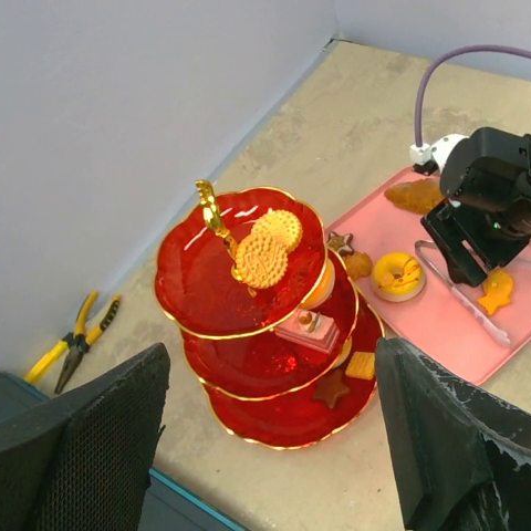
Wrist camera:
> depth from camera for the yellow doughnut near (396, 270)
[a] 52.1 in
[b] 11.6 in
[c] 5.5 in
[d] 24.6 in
[d]
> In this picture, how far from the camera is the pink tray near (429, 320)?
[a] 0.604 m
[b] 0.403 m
[a]
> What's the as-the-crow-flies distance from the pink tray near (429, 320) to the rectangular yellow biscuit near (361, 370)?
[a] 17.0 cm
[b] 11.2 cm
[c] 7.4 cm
[b]
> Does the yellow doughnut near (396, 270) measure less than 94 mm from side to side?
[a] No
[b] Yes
[b]
